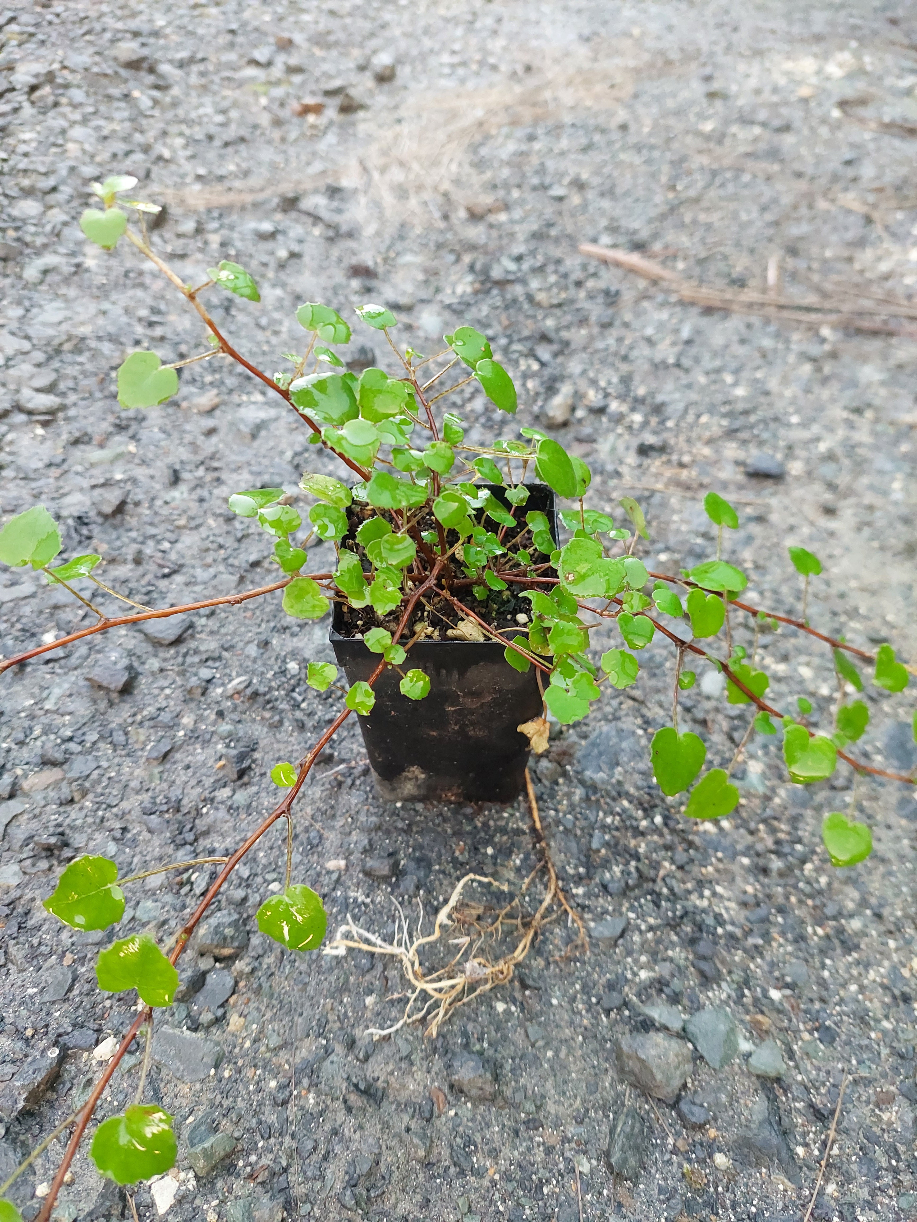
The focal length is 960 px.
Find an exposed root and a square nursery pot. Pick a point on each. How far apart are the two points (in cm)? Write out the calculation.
Exposed root: pixel (470, 945), depth ≈ 35.4 cm
Square nursery pot: pixel (449, 714), depth ≈ 33.9 cm
Difference across the image ≈ 8.7 cm
Depth difference = 35.4 - 33.9 = 1.5 cm
Distance = sqrt(difference across the image^2 + depth difference^2) = sqrt(8.7^2 + 1.5^2) = 8.8 cm
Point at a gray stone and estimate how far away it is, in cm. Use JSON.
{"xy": [654, 1063], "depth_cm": 33.0}
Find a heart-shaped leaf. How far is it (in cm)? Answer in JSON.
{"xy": [134, 1144], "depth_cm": 22.3}
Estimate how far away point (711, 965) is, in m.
0.358
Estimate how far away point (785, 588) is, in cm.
47.8
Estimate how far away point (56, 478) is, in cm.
46.5
